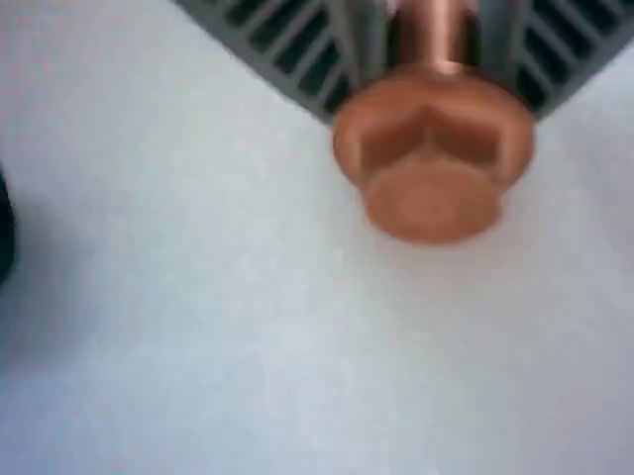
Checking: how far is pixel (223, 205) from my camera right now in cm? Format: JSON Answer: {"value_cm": 11.3}
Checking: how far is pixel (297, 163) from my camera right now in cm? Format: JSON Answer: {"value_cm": 11.1}
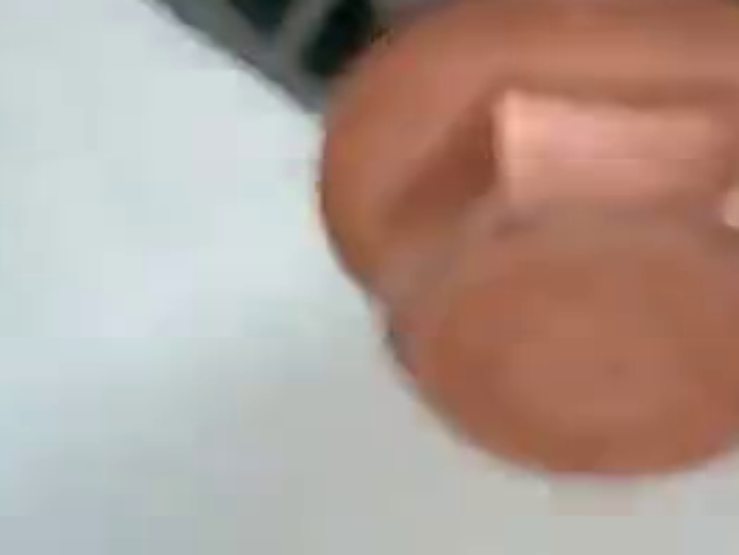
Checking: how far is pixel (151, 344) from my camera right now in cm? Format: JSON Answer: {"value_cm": 12.8}
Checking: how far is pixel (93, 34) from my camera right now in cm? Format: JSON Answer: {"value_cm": 11.5}
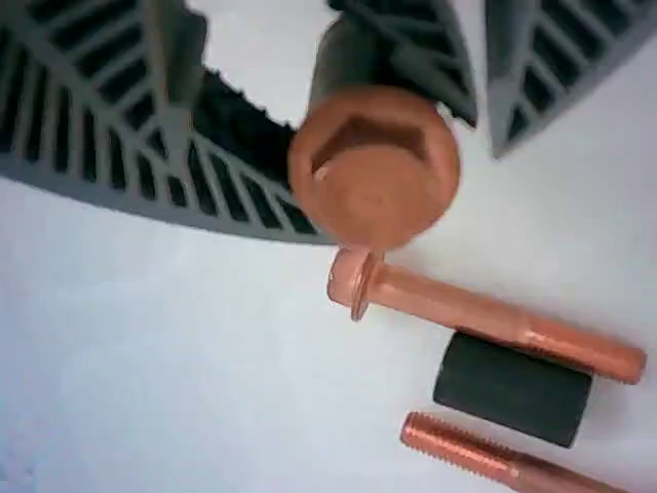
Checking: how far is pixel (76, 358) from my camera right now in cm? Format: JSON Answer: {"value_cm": 20.0}
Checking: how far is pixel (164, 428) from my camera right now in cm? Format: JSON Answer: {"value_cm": 20.4}
